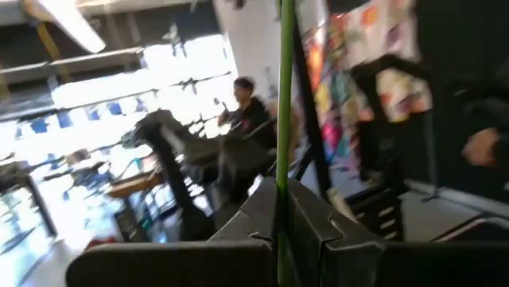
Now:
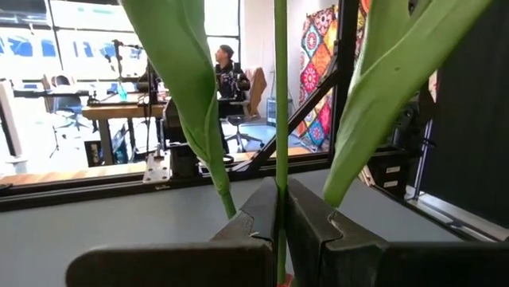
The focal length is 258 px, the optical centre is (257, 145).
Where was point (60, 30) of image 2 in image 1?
[71, 112]
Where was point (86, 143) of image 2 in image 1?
[114, 214]
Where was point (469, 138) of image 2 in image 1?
[472, 128]
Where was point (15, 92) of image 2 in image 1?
[44, 177]
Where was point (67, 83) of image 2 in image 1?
[83, 157]
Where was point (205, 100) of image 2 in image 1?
moved
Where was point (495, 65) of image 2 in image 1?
[475, 57]
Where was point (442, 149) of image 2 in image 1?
[449, 143]
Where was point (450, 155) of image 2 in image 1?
[458, 147]
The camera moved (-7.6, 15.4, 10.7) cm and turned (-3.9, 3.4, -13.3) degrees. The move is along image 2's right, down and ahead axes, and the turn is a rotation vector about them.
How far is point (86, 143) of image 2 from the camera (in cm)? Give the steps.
Match in image 1: (114, 214)
Lens distortion: small
Corrected for the turn = (114, 214) rotated by (3.9, -3.4, 13.3) degrees = (85, 161)
Parallax in y = 161 - 143 = 18 px
Pixels from centre = 161 - 145 = 16 px
Depth = (focal length * move down - pixels from centre * move ahead) / parallax = (258 * 15.4 - 16 * 10.7) / 18 = (3973.2 - 171.2) / 18 = 3802 / 18 = 211.2 cm
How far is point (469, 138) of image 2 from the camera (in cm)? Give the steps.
Match in image 1: (472, 128)
Lens distortion: small
Corrected for the turn = (472, 128) rotated by (3.9, -3.4, 13.3) degrees = (448, 158)
Parallax in x = 448 - 469 = -21 px
Pixels from centre = 448 - 257 = 191 px
Depth = (focal length * move right - pixels from centre * move ahead) / parallax = (258 * (-7.6) - 191 * 10.7) / (-21) = (-1960.8 - 2043.7) / (-21) = -4004.5 / (-21) = 190.7 cm
